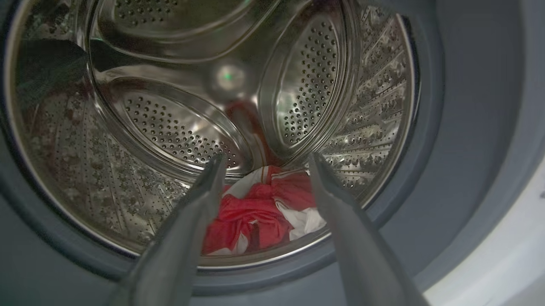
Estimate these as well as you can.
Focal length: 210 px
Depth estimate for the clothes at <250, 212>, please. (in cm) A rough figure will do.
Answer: 35
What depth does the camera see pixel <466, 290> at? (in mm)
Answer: 179
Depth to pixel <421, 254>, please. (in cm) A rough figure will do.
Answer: 17
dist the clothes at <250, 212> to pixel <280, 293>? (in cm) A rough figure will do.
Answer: 15
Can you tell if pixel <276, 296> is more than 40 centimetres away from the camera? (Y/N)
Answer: N.
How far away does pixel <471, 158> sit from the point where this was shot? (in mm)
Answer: 137
